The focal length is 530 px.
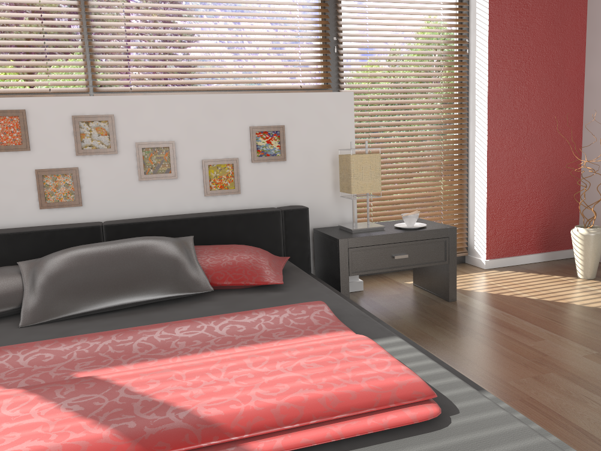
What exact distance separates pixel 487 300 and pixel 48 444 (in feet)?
8.13

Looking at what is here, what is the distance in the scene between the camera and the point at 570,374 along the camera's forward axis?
204cm

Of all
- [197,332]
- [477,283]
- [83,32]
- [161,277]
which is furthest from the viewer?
[477,283]

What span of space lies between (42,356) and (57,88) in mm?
1852

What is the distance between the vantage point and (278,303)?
81.4 inches

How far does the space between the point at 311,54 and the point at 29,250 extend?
199cm

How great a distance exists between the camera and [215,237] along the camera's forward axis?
2.79m

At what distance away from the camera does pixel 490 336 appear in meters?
2.45

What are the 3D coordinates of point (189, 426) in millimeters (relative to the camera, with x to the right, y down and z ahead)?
(-228, 413, 1089)

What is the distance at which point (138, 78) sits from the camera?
3.06 meters

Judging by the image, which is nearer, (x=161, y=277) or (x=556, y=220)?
(x=161, y=277)

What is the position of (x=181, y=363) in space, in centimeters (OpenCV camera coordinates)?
(-32, 37, 141)

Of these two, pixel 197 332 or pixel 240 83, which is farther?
pixel 240 83

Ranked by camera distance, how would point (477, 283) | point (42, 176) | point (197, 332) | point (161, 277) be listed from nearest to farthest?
1. point (197, 332)
2. point (161, 277)
3. point (42, 176)
4. point (477, 283)

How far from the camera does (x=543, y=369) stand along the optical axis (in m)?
2.09

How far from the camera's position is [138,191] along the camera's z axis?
9.24ft

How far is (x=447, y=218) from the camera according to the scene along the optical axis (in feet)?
12.3

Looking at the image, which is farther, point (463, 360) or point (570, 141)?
point (570, 141)

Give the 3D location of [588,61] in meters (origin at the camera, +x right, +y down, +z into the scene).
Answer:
(1.99, -1.14, 3.69)

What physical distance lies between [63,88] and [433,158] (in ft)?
7.72

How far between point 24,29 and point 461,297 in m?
2.79

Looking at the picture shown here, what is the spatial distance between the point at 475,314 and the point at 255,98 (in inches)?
65.0

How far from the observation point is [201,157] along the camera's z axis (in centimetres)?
290
